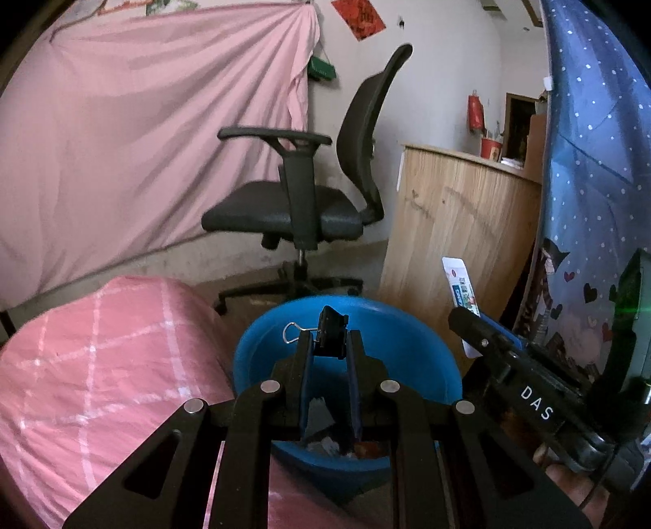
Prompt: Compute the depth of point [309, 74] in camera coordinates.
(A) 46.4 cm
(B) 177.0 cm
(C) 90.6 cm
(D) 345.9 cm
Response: C

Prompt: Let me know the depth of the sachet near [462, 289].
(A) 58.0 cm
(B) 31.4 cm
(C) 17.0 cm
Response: C

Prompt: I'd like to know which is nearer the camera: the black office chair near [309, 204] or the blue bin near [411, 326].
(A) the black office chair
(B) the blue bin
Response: B

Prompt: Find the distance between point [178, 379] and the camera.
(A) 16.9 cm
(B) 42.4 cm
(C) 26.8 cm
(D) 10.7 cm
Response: A

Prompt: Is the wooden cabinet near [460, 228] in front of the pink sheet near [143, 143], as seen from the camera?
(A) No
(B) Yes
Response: B

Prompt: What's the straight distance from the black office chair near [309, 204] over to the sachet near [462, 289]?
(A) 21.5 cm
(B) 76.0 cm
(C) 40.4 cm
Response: C

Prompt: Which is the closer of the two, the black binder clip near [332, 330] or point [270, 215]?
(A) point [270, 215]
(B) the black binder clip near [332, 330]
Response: B

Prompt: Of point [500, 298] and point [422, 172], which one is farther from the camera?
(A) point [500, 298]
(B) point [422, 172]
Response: B

